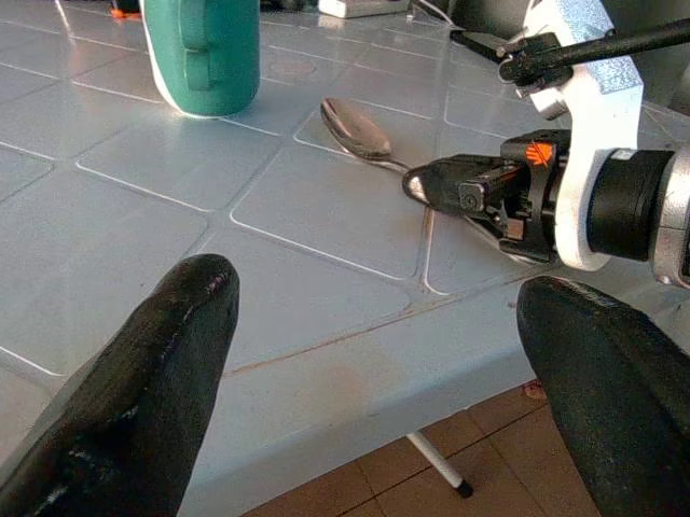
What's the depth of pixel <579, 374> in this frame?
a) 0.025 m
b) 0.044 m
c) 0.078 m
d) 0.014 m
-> c)
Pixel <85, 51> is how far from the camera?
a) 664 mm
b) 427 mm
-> b)
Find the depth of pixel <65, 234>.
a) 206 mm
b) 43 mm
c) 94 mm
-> a)
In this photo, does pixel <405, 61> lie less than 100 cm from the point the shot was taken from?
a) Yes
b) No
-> a)
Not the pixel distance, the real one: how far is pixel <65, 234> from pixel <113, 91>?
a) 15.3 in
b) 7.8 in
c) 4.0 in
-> b)
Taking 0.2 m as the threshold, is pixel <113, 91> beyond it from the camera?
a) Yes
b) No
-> a)
